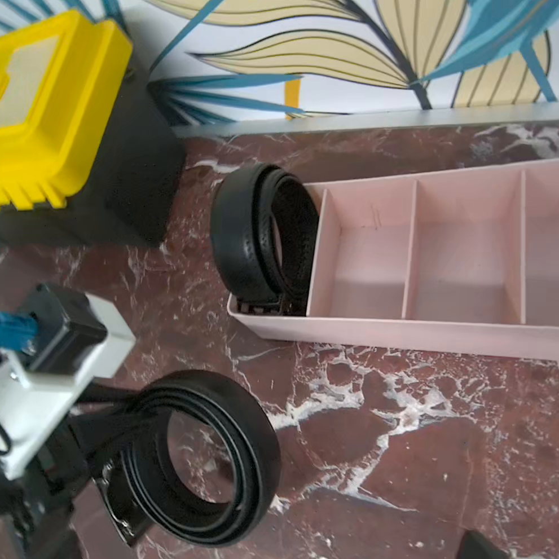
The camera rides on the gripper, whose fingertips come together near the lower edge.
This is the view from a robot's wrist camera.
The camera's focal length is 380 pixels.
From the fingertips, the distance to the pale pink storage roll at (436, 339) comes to 24 cm.
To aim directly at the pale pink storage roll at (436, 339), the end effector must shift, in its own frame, down.
